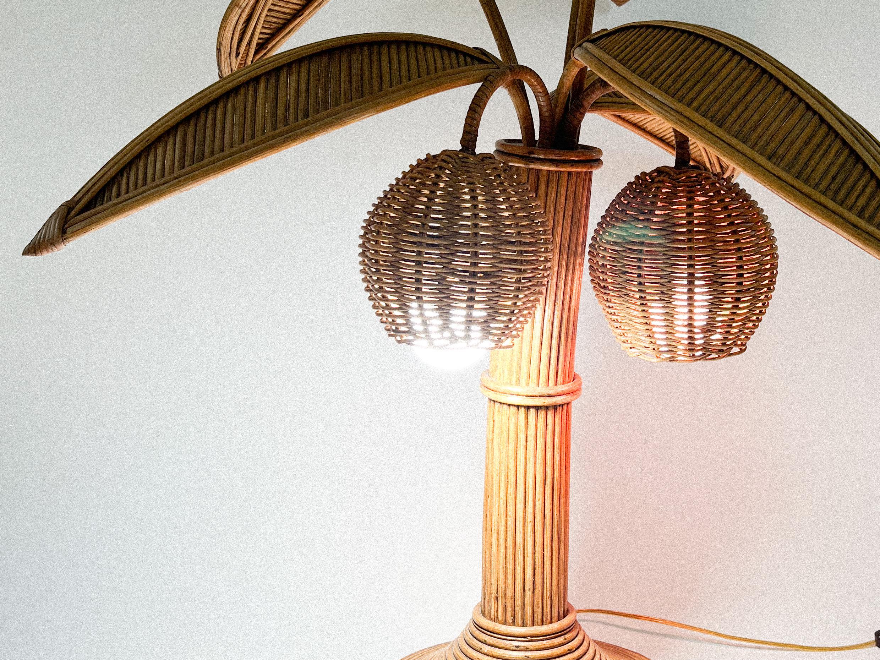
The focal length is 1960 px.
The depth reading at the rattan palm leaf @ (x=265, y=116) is 1.45 meters.
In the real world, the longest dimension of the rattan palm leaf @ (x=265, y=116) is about 0.37 meters.
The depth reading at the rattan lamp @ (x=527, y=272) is 1.50 meters.
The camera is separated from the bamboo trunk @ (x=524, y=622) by 1.68 meters.
